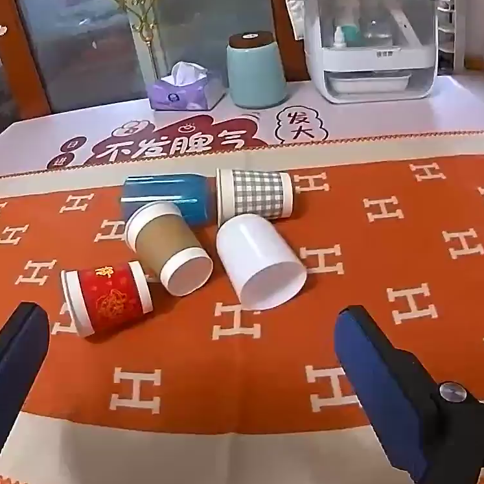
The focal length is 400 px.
Question: gripper aperture needed for the white cup at pixel [265, 274]?
a: 13.3 centimetres
b: 6.6 centimetres
Answer: b: 6.6 centimetres

Question: Ignore everything else; how wide is the red cup at pixel [107, 297]?
a: 8.3 centimetres
b: 5.5 centimetres
c: 3.7 centimetres
d: 12.4 centimetres
Answer: a: 8.3 centimetres

Question: Work out how long the white cup at pixel [265, 274] is.
a: 10.6 centimetres
b: 5.1 centimetres
Answer: a: 10.6 centimetres

Question: Q: distance between the red cup at pixel [107, 297] and the teal canister at pixel [255, 63]?
a: 244.5 centimetres
b: 509.8 centimetres
c: 117.2 centimetres
d: 56.2 centimetres
Answer: d: 56.2 centimetres

